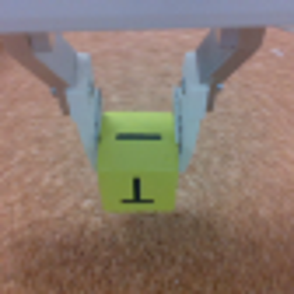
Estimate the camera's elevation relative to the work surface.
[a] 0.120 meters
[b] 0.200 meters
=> [b]
